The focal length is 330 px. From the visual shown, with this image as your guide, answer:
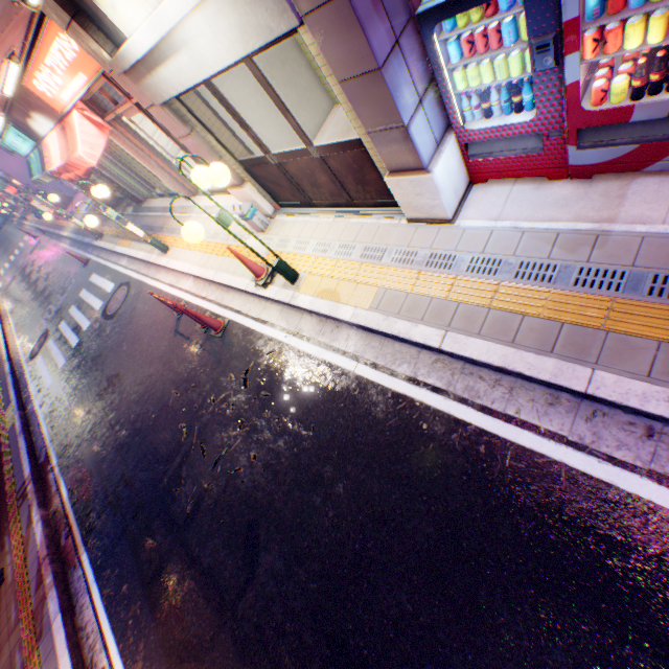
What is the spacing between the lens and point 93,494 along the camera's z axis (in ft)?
22.5

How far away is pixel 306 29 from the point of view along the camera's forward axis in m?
3.07

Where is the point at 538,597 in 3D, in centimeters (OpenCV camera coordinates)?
(163, 210, 267)

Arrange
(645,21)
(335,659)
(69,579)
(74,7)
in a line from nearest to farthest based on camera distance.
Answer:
(645,21)
(335,659)
(74,7)
(69,579)

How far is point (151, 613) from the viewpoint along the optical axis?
4.76m

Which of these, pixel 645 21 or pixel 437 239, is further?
pixel 437 239

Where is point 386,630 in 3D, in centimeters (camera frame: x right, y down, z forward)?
(48, 278, 313)

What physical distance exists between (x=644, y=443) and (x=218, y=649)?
4.97 metres

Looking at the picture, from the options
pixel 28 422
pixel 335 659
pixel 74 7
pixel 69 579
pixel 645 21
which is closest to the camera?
pixel 645 21

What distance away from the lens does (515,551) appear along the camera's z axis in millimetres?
2857

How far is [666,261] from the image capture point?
2.95 meters

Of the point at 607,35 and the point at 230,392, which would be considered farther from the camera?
the point at 230,392

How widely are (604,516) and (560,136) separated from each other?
3489 mm

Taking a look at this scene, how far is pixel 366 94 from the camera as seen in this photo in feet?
10.7

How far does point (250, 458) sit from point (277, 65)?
721 cm

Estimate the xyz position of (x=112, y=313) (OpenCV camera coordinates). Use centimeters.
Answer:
(-709, -68, 1067)

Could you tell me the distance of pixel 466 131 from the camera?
3.77 meters

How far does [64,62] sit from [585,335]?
851 cm

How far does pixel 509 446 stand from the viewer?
3199mm

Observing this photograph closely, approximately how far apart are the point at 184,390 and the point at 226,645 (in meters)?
4.08

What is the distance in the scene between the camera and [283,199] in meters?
6.56

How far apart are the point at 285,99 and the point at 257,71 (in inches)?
131
